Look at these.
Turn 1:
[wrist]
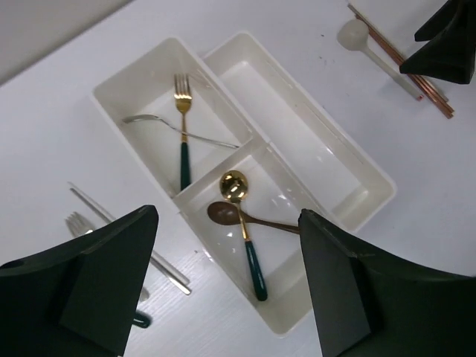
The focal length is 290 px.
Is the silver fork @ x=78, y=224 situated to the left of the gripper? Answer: yes
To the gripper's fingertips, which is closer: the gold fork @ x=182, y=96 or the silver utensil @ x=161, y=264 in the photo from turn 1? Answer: silver utensil
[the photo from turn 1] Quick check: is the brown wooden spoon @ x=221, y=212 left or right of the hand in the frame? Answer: left
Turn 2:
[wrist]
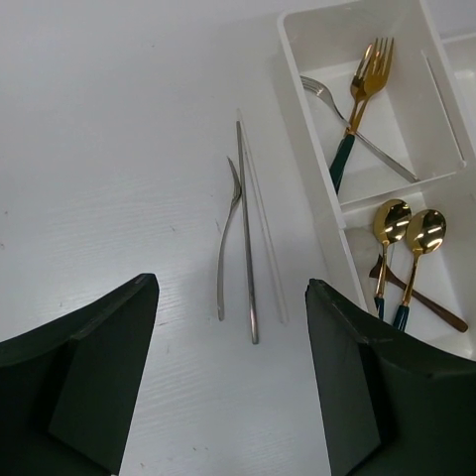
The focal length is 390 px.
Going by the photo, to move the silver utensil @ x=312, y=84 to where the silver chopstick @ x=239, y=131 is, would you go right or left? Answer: left
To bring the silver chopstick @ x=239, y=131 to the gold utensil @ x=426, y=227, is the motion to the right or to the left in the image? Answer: right
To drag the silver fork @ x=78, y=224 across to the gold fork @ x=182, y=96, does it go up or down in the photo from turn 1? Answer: up
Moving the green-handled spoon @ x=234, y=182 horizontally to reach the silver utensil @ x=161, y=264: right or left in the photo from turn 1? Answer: left
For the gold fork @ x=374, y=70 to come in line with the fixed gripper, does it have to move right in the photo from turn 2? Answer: no
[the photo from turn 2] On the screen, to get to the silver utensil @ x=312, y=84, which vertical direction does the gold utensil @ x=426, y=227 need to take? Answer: up
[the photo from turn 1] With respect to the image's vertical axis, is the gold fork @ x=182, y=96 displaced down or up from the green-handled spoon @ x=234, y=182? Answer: up
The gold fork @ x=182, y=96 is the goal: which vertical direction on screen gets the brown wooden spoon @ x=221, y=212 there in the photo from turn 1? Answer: up
